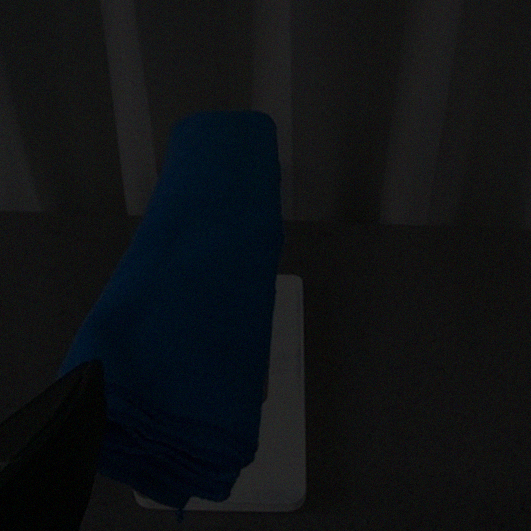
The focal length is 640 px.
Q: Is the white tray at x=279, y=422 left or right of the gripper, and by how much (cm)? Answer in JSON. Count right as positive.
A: {"right_cm": -2.5}
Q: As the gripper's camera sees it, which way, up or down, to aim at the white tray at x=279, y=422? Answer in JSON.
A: {"value": "down"}
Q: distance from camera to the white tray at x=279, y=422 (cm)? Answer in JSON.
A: {"value_cm": 45.4}
